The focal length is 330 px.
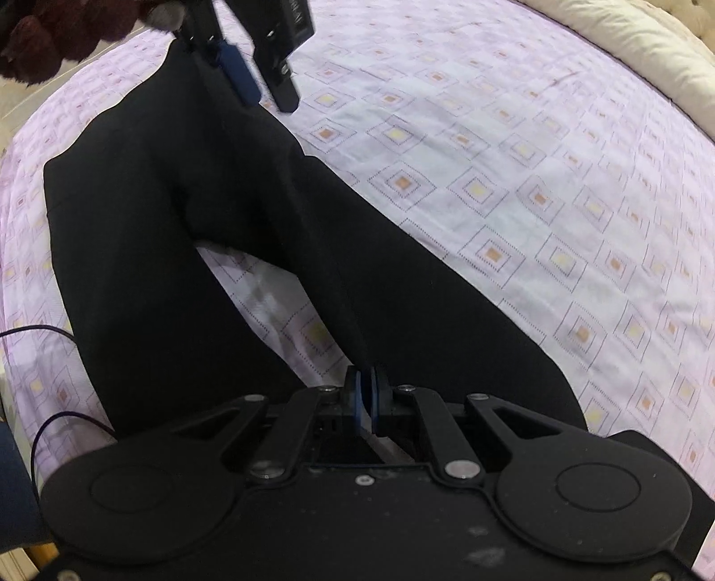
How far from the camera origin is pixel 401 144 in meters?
0.225

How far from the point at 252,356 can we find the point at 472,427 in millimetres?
111

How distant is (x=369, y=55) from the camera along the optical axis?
28.6 cm

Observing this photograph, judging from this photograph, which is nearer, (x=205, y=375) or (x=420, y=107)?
(x=205, y=375)

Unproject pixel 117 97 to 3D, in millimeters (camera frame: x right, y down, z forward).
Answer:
(-336, -280, 293)

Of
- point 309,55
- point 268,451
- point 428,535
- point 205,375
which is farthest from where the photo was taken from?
point 309,55

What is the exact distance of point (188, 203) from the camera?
20.1 cm

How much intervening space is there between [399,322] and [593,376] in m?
0.114

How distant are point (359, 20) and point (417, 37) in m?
0.101

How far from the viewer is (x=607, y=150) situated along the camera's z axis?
0.227 meters

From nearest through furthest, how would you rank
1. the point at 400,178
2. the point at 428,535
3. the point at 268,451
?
1. the point at 428,535
2. the point at 268,451
3. the point at 400,178

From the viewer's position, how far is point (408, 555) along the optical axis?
38 mm

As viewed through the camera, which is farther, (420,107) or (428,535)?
(420,107)

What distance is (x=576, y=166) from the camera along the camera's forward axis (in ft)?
0.693

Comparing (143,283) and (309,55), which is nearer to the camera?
(143,283)

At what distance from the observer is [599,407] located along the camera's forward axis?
0.459ft

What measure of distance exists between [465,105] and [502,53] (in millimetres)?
170

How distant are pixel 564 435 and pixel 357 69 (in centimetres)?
34.3

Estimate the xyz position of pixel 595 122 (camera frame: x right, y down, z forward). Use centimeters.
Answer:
(24.4, -18.8, 24.6)

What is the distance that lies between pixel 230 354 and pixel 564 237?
0.681 ft

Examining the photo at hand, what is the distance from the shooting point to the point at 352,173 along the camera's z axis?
21.4 cm

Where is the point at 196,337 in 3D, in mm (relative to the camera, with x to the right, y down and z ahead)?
(-87, 18, 158)

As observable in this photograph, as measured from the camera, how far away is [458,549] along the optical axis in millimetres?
38
